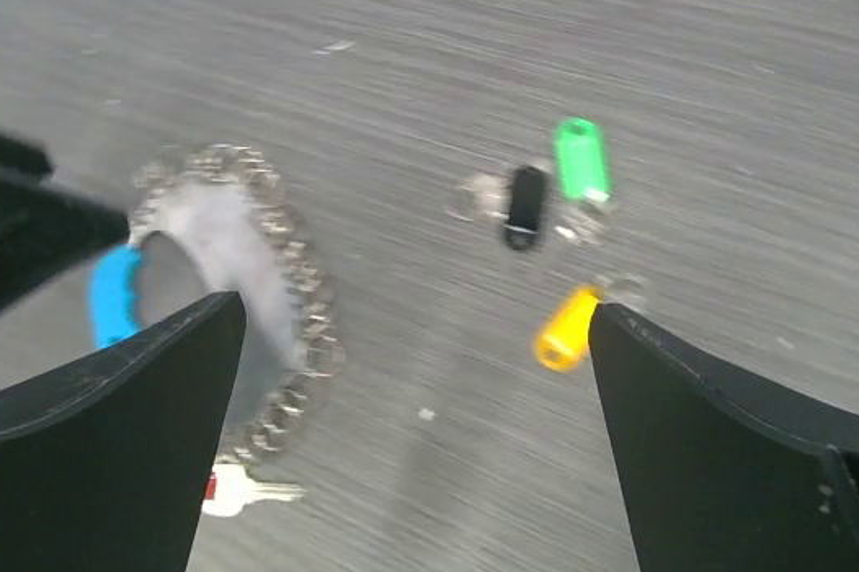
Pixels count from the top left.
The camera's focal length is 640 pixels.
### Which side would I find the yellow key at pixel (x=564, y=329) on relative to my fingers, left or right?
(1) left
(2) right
2

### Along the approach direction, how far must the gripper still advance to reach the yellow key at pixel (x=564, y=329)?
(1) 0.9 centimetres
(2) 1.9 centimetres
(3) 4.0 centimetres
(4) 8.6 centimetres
4

